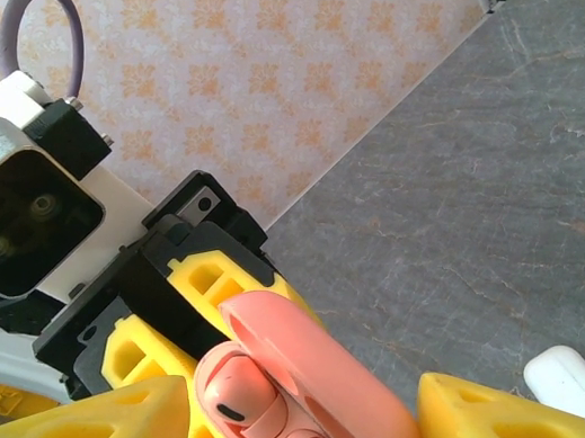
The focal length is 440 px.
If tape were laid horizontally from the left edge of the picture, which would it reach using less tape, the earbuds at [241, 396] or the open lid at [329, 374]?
The earbuds.
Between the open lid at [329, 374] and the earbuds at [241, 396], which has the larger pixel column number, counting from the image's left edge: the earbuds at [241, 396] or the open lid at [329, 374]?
The open lid.
